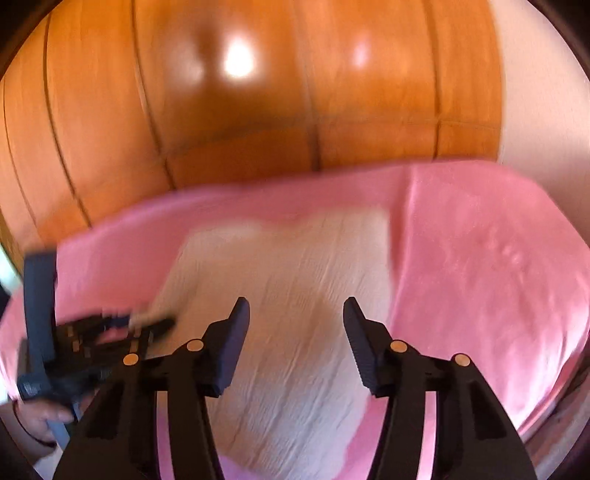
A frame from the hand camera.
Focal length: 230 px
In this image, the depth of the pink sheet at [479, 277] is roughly 21.2 cm.
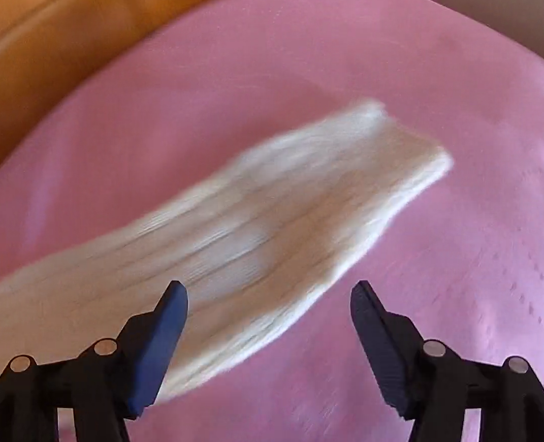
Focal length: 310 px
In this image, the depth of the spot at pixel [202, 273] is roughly 17.2 cm.
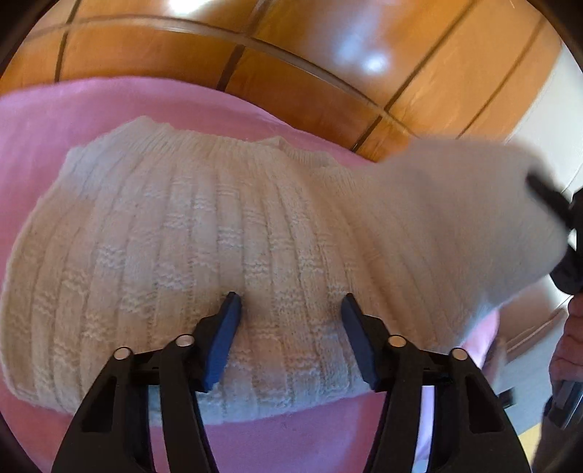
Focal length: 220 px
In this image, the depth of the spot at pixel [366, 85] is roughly 41.1 cm.
